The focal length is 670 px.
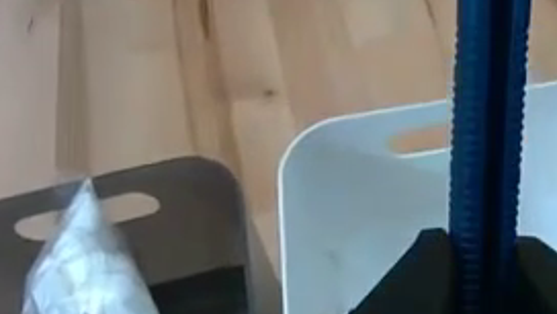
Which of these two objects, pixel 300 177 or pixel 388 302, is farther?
pixel 300 177

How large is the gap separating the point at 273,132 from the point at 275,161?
1.9 cm

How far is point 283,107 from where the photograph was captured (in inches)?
14.75

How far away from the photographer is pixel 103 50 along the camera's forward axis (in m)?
0.433

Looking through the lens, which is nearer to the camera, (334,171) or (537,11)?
(334,171)

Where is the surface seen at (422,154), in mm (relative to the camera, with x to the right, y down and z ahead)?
(62, -1, 277)

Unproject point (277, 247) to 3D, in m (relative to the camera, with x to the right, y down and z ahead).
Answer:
(0.001, 0.044, 0.329)

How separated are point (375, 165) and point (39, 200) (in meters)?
0.134

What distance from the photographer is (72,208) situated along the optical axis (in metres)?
0.267

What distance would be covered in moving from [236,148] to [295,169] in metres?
0.110

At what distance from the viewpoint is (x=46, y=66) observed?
1.432ft

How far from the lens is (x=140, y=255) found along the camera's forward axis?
1.058 ft

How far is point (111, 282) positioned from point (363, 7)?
0.235 metres

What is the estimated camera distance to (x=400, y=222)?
309 millimetres

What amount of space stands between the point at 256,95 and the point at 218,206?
0.347ft

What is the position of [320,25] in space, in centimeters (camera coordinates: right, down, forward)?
(2.6, -7.9, 40.2)

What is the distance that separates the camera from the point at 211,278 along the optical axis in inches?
12.97

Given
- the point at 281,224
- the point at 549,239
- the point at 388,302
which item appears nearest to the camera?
the point at 388,302

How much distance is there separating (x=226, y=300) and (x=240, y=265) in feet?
0.058

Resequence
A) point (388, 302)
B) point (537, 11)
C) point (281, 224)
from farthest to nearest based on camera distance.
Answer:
point (537, 11)
point (281, 224)
point (388, 302)

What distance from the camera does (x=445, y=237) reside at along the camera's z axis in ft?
0.328

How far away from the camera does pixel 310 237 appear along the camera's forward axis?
28.2 centimetres

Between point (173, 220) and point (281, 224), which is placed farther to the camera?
point (173, 220)
